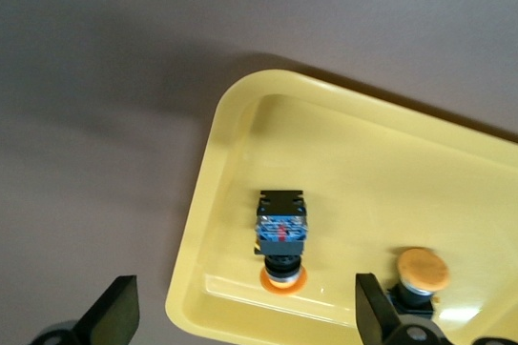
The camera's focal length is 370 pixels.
Operator: Tell me how much farther the gripper must advance to line up with the yellow tray at x=498, y=192. Give it in millimetres. A rough figure will do.
Robot: 108
Operator: Would the jaws have to travel up or down in the wrist-cam image to be aimed directly at the yellow tray at x=498, y=192?
Robot: up
Operator: right of the claw: the yellow tray at x=498, y=192? Reply YES or NO.
Robot: YES
